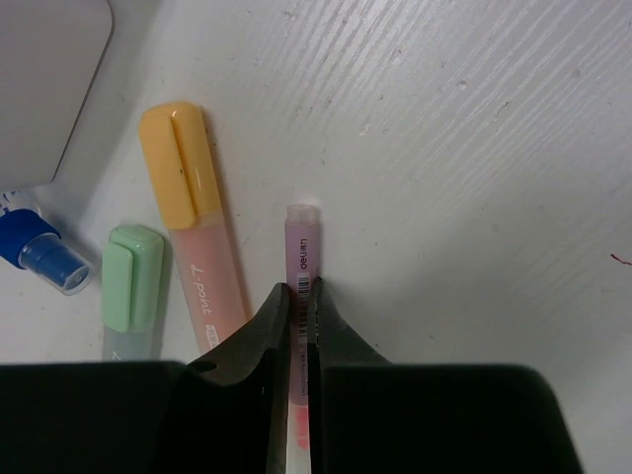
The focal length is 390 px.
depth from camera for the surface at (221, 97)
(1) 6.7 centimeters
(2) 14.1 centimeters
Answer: 2
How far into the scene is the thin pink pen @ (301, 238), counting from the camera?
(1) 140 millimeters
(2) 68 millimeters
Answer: 1
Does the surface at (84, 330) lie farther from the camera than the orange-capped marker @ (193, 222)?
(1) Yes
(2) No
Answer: 1
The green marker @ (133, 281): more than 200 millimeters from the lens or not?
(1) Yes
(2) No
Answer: 2
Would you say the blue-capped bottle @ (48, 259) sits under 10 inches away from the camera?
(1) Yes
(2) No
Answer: 1
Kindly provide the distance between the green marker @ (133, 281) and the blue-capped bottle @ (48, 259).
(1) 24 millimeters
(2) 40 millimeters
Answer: 2
